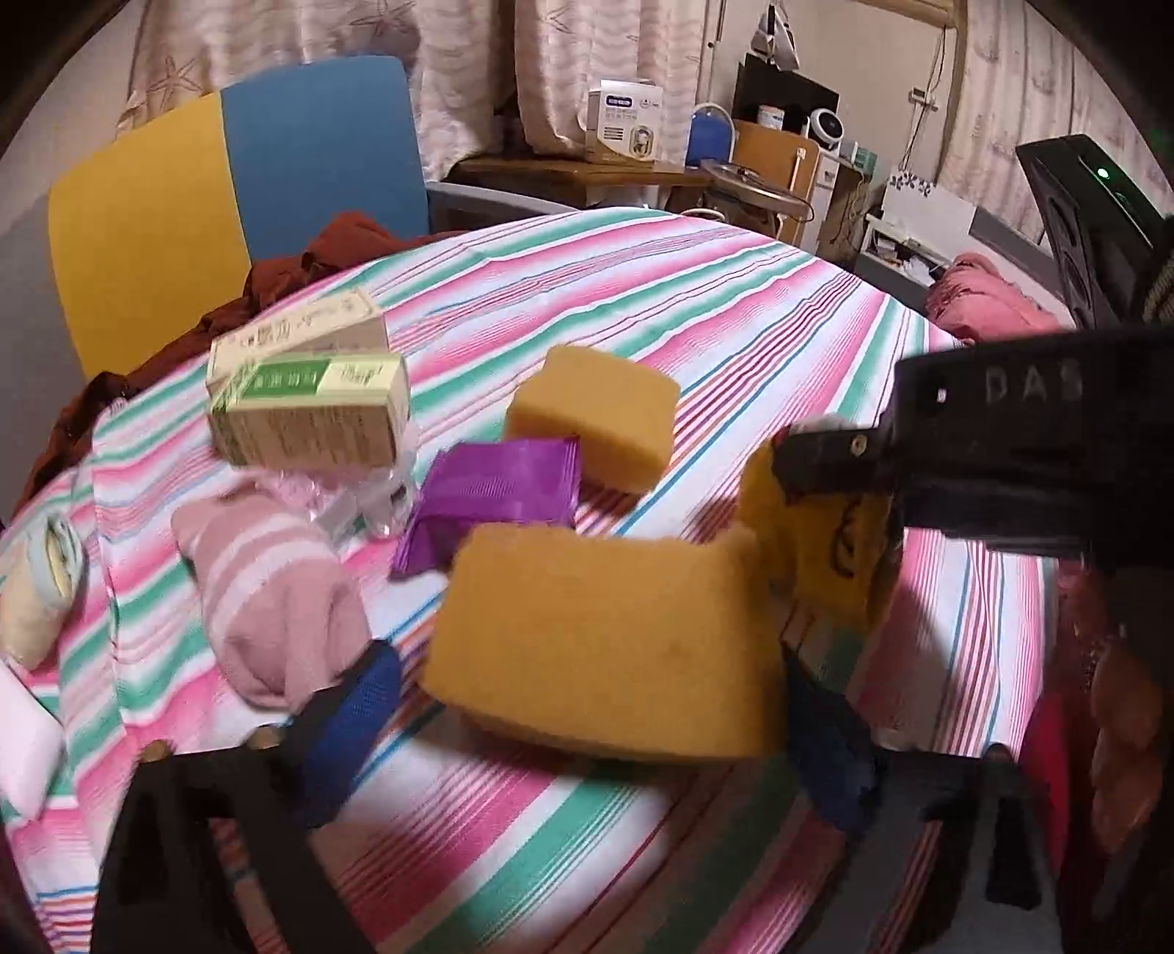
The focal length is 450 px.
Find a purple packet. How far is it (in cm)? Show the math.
Location: (500, 500)
Opposite edges: (410, 515), (579, 487)
Size in the image = sqrt((579 - 410)^2 + (515 - 487)^2) = 171 px
Real size: about 5.8 cm
Depth = focal length * real size / size in the image = 450 * 5.8 / 171 = 15.3 cm
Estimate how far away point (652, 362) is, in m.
0.257
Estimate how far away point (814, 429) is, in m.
0.125
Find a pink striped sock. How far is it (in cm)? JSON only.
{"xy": [272, 595], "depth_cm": 9.8}
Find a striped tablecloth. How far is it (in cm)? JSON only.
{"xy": [661, 309], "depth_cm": 30.8}
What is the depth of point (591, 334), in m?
0.274
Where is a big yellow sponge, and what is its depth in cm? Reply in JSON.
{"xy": [602, 639], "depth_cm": 8.8}
